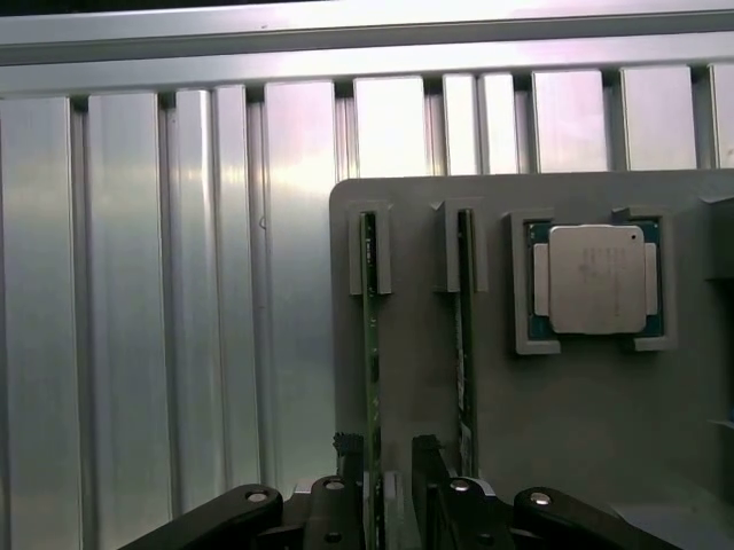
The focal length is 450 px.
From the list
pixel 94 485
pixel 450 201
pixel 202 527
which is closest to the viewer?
pixel 202 527

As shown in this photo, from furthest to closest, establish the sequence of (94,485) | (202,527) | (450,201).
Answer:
(94,485) → (450,201) → (202,527)

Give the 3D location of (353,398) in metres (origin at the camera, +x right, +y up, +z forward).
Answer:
(-0.005, -0.050, 0.190)

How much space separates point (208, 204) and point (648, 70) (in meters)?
0.205

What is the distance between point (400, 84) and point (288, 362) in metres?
0.132

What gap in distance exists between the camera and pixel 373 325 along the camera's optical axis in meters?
0.177

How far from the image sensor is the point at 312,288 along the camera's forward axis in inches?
7.65

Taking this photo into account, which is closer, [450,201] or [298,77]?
[450,201]

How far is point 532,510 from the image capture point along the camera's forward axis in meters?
0.094

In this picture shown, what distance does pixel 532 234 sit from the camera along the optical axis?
0.180 m

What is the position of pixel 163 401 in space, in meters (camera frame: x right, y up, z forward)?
(-0.087, -0.052, 0.193)

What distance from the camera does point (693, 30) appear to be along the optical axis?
0.203 meters

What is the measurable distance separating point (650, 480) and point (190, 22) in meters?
0.282

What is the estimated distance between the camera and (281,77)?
0.200m

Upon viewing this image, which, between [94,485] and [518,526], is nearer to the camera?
[518,526]

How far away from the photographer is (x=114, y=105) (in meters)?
0.199

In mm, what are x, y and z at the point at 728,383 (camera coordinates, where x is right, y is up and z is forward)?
(153, -44, 188)

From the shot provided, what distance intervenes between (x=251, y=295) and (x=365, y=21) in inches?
5.19

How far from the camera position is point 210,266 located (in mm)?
196

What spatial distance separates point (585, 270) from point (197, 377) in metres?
0.166

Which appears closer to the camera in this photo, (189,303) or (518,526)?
(518,526)

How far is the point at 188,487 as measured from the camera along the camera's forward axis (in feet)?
0.632

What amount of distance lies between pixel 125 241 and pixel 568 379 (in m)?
0.199
